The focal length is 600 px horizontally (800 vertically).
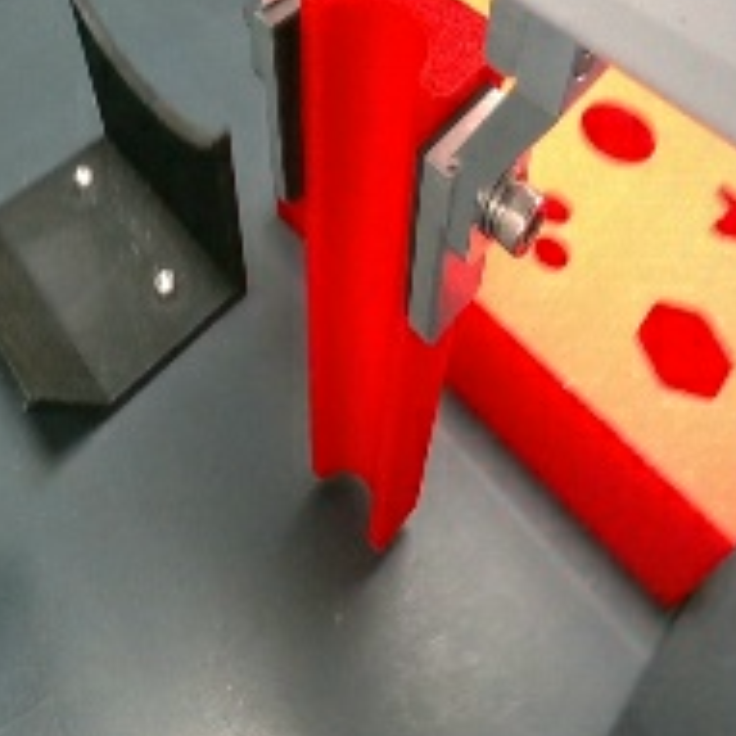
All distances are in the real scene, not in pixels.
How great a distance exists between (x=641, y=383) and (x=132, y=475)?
0.665 feet

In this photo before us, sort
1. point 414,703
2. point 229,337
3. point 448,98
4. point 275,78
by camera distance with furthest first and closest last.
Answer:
point 229,337 > point 414,703 > point 275,78 > point 448,98

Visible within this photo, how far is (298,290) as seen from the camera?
29.8 centimetres

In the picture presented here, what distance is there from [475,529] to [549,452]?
38mm

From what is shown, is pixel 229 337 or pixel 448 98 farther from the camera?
pixel 229 337

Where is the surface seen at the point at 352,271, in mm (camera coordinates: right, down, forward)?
(-5, -21, 178)

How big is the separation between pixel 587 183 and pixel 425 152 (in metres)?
0.169

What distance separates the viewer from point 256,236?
0.311 m

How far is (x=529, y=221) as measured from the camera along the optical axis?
118mm

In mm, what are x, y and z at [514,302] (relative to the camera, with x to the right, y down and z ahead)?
(57, -19, 237)

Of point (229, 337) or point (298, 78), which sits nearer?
point (298, 78)

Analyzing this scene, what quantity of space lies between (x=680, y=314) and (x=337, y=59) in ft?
0.550

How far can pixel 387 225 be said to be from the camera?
16.3cm

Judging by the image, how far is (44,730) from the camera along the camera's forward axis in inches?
8.11

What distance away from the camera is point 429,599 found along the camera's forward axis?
0.772ft

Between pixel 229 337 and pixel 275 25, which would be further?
pixel 229 337

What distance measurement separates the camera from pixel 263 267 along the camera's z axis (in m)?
0.302

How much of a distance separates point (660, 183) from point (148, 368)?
238mm

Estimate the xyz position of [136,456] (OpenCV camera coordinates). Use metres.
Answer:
(-0.099, 0.028, 0.253)

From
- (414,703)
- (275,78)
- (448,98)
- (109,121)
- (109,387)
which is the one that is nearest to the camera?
(448,98)

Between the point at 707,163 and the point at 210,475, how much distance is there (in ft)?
0.813

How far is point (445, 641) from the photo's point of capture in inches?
9.01

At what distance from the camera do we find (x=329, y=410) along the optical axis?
0.727 ft
